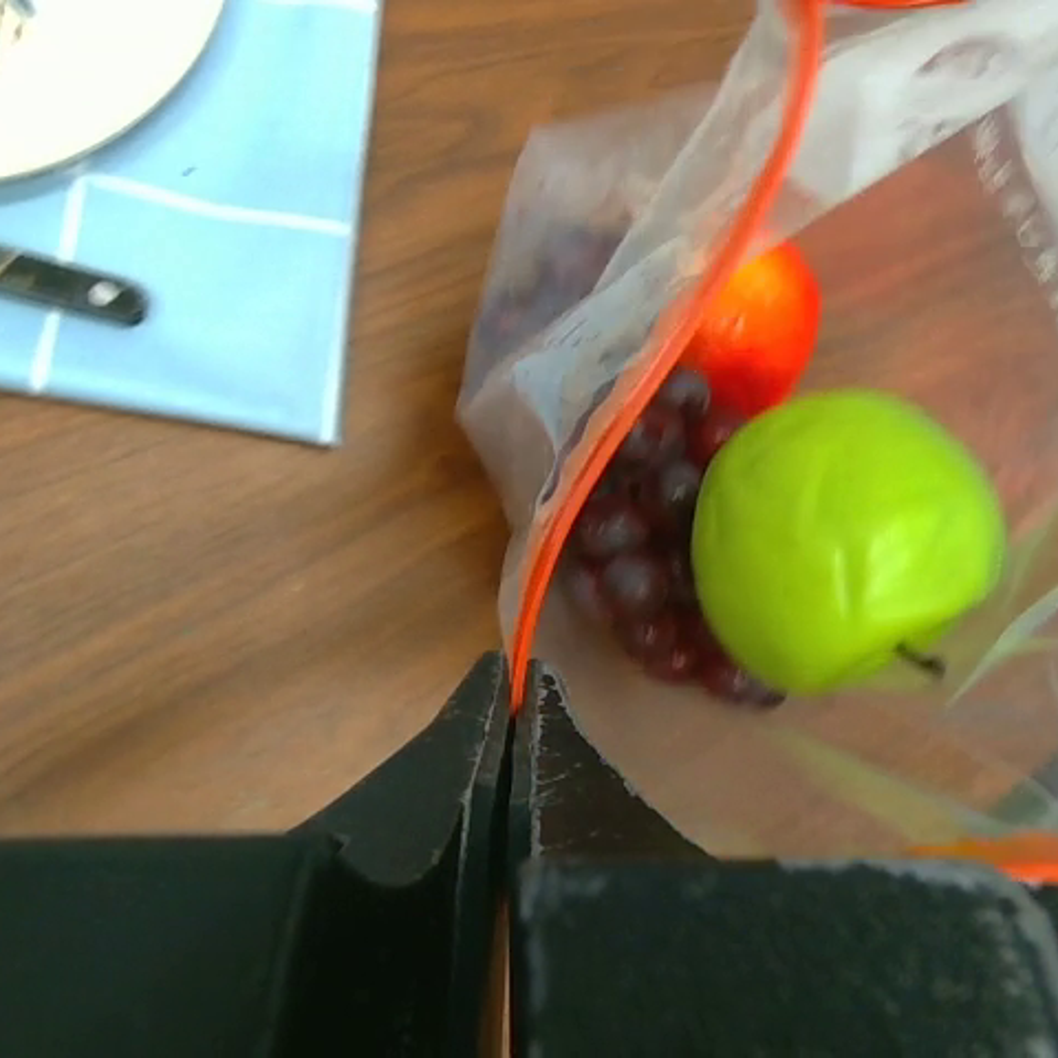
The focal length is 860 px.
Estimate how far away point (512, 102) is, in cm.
33.3
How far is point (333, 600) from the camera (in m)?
0.284
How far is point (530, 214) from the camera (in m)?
0.324
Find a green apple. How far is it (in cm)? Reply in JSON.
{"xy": [849, 534], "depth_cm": 21.5}
